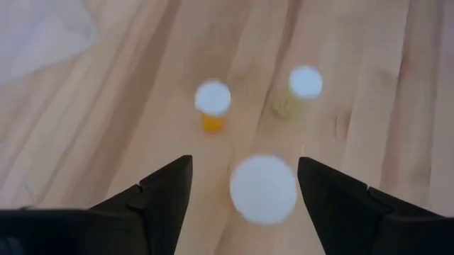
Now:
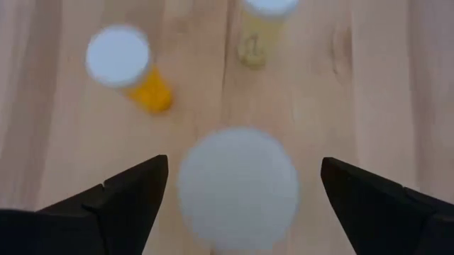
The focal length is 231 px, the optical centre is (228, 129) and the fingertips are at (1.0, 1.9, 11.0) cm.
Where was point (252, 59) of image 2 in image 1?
[282, 113]
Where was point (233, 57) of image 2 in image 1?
[269, 106]
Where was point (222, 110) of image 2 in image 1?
[253, 141]
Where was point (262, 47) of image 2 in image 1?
[291, 108]
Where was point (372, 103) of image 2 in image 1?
[356, 161]
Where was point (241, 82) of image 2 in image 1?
[270, 125]
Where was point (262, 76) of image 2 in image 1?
[285, 126]
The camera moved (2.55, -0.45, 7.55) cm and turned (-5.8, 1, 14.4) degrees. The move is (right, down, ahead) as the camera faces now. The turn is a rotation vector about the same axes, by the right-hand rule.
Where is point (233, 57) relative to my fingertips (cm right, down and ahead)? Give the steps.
In image 1: (269, 106)
Lens distortion: small
Without the rotation = (269, 106) rotated by (5.8, -1, -14.4) degrees = (256, 73)
Parallax in x = 256 - 233 = 23 px
Pixels from centre = 256 - 228 = 28 px
Depth = (focal length × move right - pixels from centre × move ahead) / parallax = (231 × 2.55 - 28 × 7.55) / 23 = (589.05 - 211.4) / 23 = 377.65 / 23 = 16.4 cm
Right of the camera = (x - centre x) × depth / focal length = (233 - 228) × 16.4 / 231 = 0.4 cm
Down from the camera = (y - centre y) × depth / focal length = (57 - 129) × 16.4 / 231 = -5.1 cm
From the fingertips = (right, down, depth) - fingertips = (0.4, -5.1, 16.4) - (1.0, 1.9, 11.0) = (-0.6, -7.0, 5.4) cm
Is that point where the fingertips would close? no
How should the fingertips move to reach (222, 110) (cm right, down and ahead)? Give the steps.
In image 1: (253, 141)
Lens distortion: small
Without the rotation = (253, 141) rotated by (5.8, -1, -14.4) degrees = (248, 112)
Parallax in x = 248 - 222 = 26 px
Pixels from centre = 248 - 228 = 20 px
Depth = (focal length × move right - pixels from centre × move ahead) / parallax = (231 × 2.55 - 20 × 7.55) / 26 = (589.05 - 151) / 26 = 438.05 / 26 = 16.8 cm
Right of the camera = (x - centre x) × depth / focal length = (222 - 228) × 16.8 / 231 = -0.4 cm
Down from the camera = (y - centre y) × depth / focal length = (110 - 129) × 16.8 / 231 = -1.4 cm
From the fingertips = (right, down, depth) - fingertips = (-0.4, -1.4, 16.8) - (1.0, 1.9, 11.0) = (-1.4, -3.3, 5.8) cm
Is that point where the fingertips would close? no
